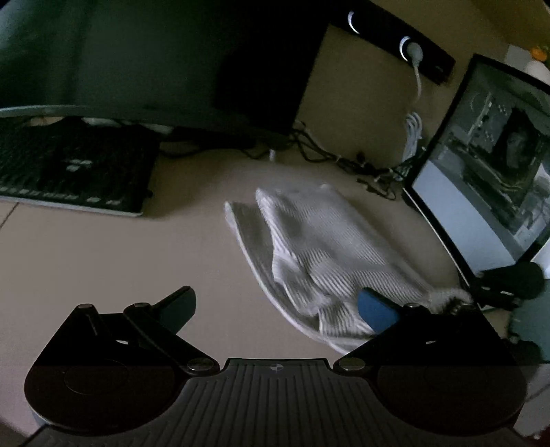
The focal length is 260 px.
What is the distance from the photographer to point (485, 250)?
13.58 inches

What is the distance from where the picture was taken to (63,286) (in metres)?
0.185

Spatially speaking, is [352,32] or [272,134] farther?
[352,32]

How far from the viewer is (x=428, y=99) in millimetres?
479

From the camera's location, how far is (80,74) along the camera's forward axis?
0.678ft

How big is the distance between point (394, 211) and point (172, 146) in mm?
455

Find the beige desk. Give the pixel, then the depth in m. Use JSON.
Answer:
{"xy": [103, 275], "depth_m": 0.214}

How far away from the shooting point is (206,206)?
0.333 meters

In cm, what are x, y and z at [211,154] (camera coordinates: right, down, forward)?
(-11.0, -13.1, 43.2)

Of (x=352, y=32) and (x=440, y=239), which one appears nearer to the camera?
(x=352, y=32)

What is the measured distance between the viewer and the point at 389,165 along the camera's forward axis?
1.971 ft

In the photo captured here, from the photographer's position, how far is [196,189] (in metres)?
0.350

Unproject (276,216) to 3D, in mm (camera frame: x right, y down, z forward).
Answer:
(2, -15, 310)

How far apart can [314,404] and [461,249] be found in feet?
1.629

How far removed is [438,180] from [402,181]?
0.125 meters

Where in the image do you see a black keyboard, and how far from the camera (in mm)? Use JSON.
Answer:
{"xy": [69, 172], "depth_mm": 237}

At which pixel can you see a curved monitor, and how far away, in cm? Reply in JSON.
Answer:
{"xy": [138, 69], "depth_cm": 23.0}

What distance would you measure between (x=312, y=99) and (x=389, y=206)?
0.276 m

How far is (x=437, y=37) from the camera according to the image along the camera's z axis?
0.360 m

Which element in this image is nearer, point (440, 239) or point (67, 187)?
point (67, 187)

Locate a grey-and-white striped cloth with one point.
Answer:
[327,254]
